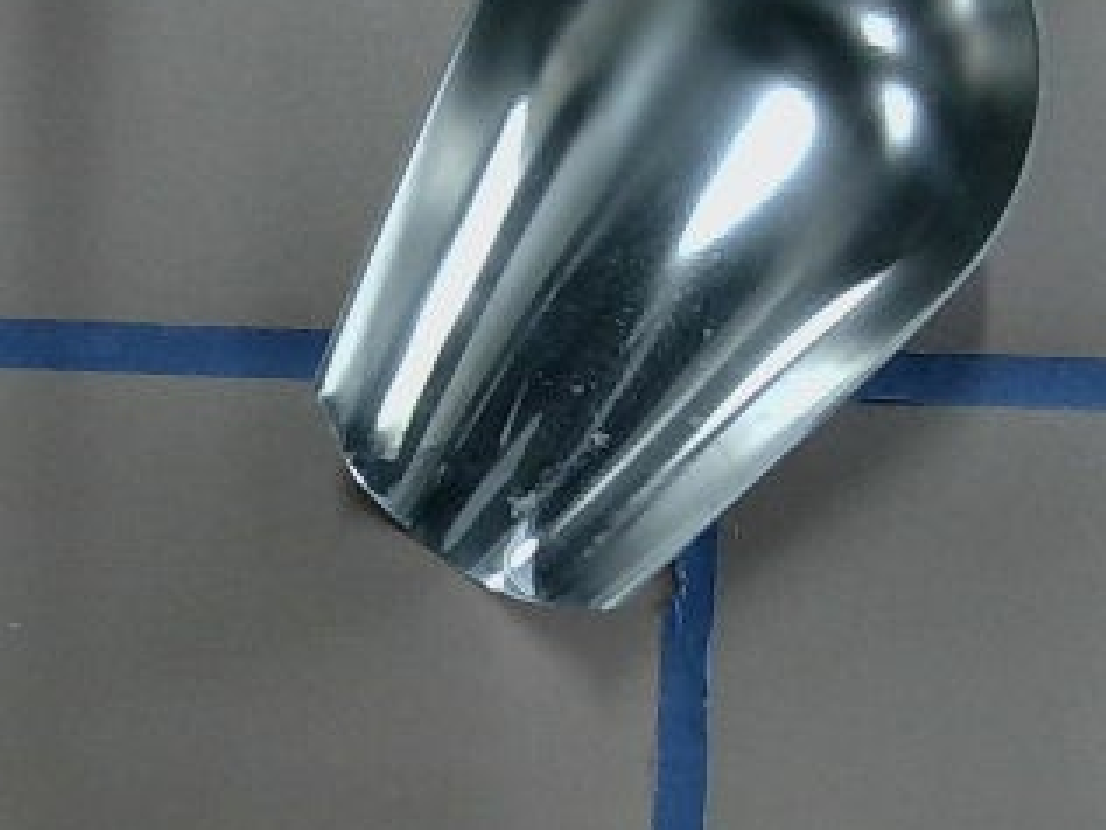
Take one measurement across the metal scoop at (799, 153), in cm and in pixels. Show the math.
Real size: about 9.7 cm
Edge pixels: (477, 7), (990, 240)
Apparent size = sqrt((990 - 477)^2 + (240 - 7)^2) = 563 px
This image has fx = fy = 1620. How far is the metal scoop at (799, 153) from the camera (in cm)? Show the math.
Distance = focal length * real size / apparent size = 1620 * 9.7 / 563 = 27.9 cm
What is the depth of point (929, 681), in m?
0.31
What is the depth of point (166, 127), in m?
0.32
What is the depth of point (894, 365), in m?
0.31
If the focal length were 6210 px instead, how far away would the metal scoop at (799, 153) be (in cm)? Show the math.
Distance = focal length * real size / apparent size = 6210 * 9.7 / 563 = 107.0 cm
